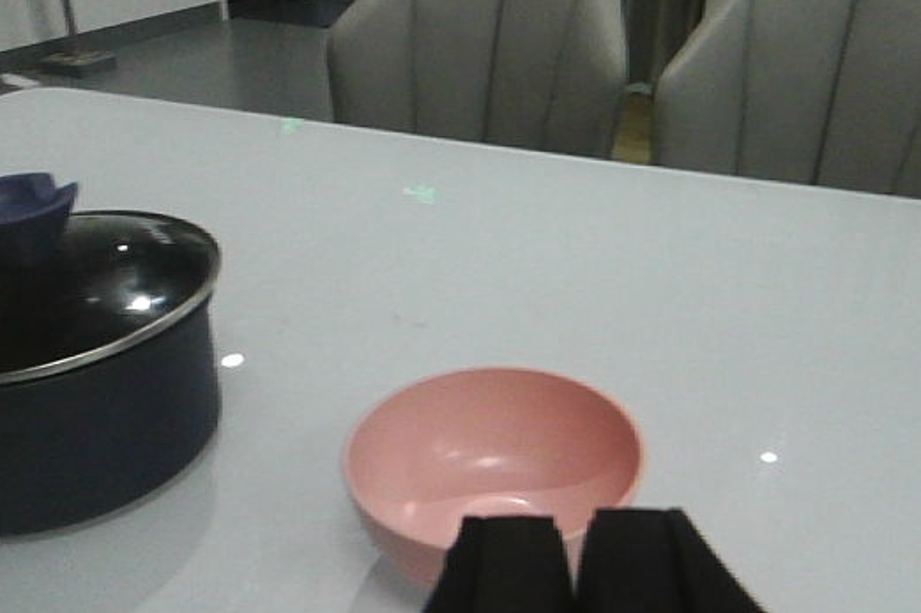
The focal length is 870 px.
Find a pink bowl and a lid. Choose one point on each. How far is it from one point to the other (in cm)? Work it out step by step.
Pink bowl: at (471, 440), depth ≈ 44.2 cm
Lid: at (82, 294), depth ≈ 41.8 cm
Difference across the image ≈ 19.7 cm
Depth difference = 44.2 - 41.8 = 2.4 cm
Total distance = √(difference across the image² + depth difference²) = √(19.7² + 2.4²) = 19.8 cm
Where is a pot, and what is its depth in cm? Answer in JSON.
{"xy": [105, 373], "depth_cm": 38.4}
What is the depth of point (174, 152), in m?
0.89
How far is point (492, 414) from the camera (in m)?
0.45
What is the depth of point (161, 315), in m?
0.41
